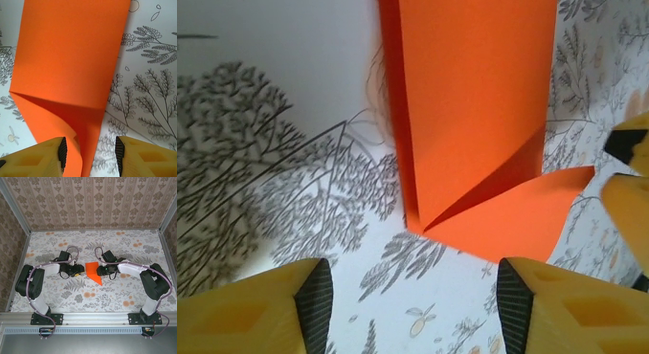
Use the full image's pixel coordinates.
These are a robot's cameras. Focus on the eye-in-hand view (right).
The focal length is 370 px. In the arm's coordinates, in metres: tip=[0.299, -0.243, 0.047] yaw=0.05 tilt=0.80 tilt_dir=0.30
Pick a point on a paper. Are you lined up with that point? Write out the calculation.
Paper: at (479, 52)
Where the gripper would land if lowered vertically: (340, 230)
Gap right in the picture ≈ 0.060 m
Gap up in the picture ≈ 0.051 m
Picture right, in the arm's axes = (cos(yaw), sin(yaw)) = (cos(0.05), sin(0.05)) = (0.999, 0.050)
Picture up, in the arm's axes = (-sin(yaw), cos(yaw)) = (-0.050, 0.999)
Move = gap right × picture right + gap up × picture up = 0.060 × (0.999, 0.050) + 0.051 × (-0.050, 0.999) = (0.057, 0.054) m
Target = tip + move = (0.299, -0.243) + (0.057, 0.054) = (0.356, -0.189) m
Length of the move = √(0.057² + 0.054²) = 0.079 m
Lined up (within 0.02 m)? 0.079 ≥ 0.02, so no
